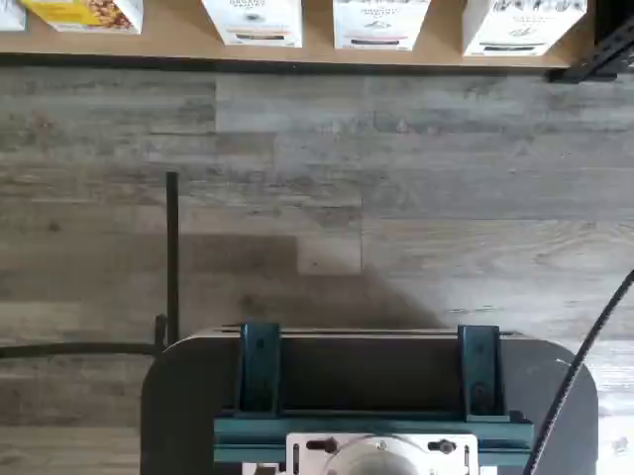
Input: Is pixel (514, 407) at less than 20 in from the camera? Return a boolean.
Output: False
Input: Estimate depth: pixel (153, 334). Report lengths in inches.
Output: 39.9
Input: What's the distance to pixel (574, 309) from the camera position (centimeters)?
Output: 99.6
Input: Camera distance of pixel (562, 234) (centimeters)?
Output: 99.3
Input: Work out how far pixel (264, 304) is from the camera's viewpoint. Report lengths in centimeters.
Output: 100.5
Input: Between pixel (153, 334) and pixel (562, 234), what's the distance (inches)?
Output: 27.7
